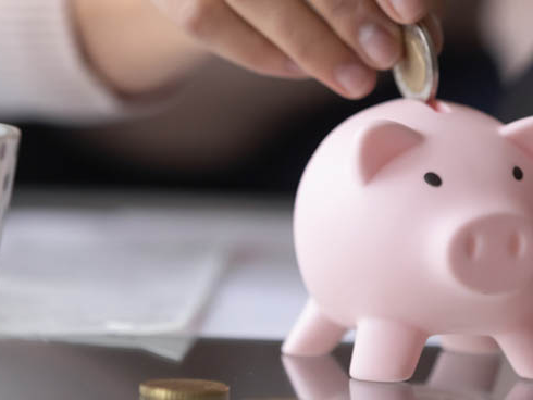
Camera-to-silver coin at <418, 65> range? ~22.6 inches
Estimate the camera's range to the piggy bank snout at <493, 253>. ~20.8 inches
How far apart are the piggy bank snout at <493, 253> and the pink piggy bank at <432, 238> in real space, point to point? ~0.7 inches
